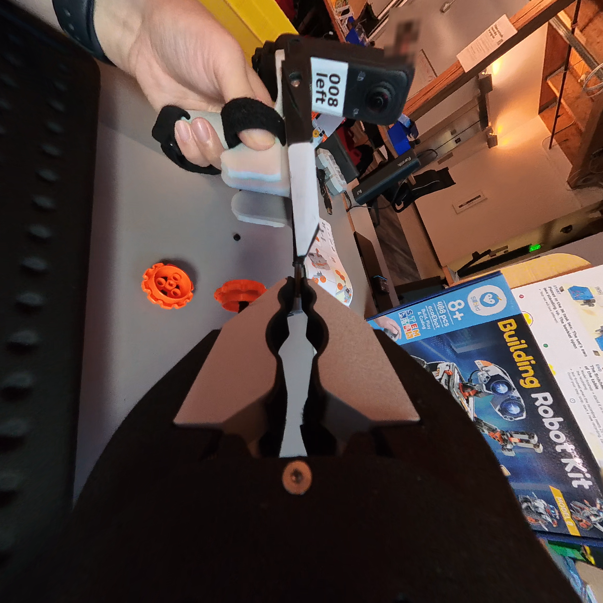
Input: Is the point at <417, 96> in excess of 5.5 meters from the lens? (yes/no)
Output: No
Input: Distance from the point at <417, 96> to the point at <513, 439>? Use a full sentence.
Output: The point at <513, 439> and the point at <417, 96> sit about 3.807 meters from each other.
Input: Along the viewing direction, how far away is the point at <499, 371>? Use a full sentence.
Output: In this image, the depth of the point at <499, 371> is roughly 0.347 meters.
Input: Report the depth value at the point at <222, 344>. Use a full sentence.
Output: The range from the camera to the point at <222, 344> is 0.089 meters.
Input: How much distance separates the camera from the point at <513, 439>? Use a full sentence.
Output: From the look of it, the point at <513, 439> is 0.328 meters from the camera.
